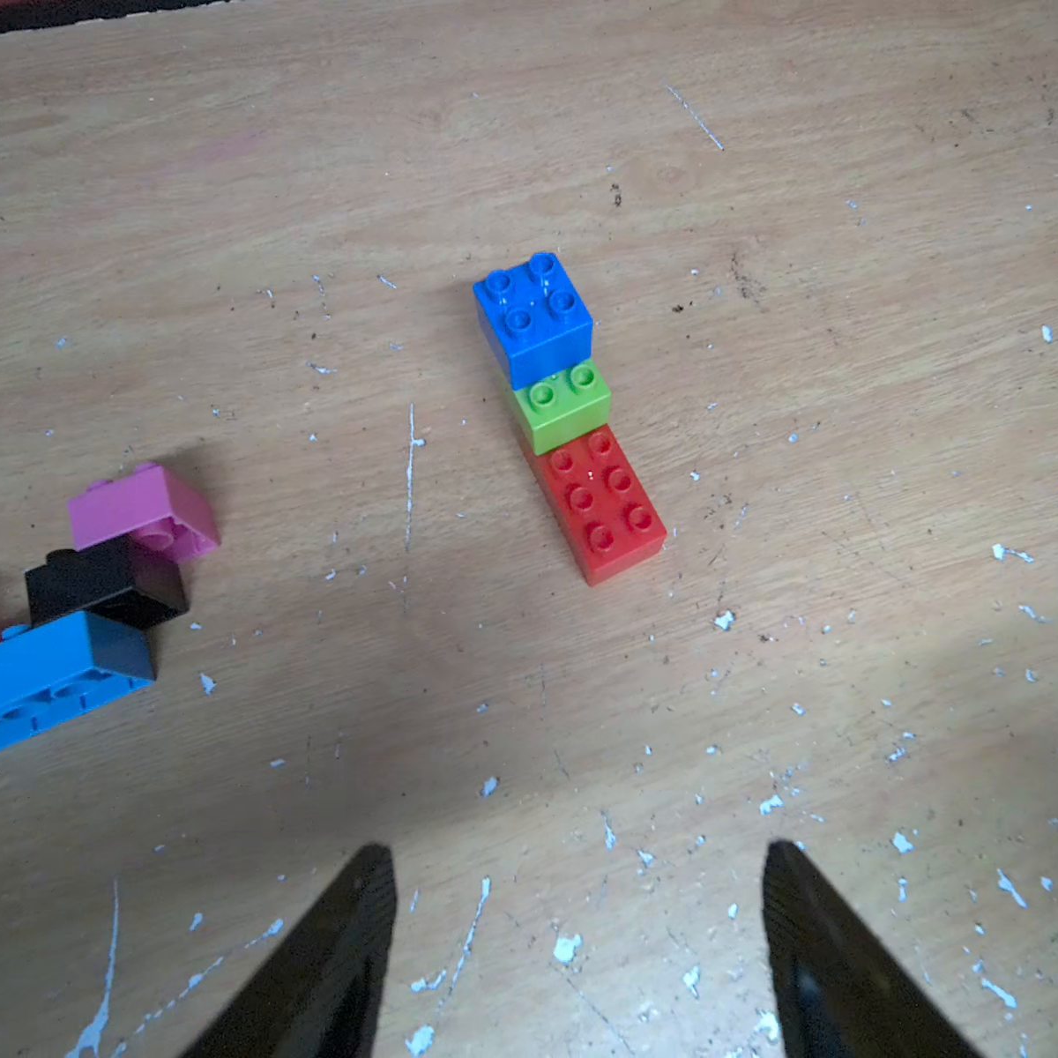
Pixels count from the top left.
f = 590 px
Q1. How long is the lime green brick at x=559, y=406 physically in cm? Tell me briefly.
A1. Roughly 3.3 centimetres.

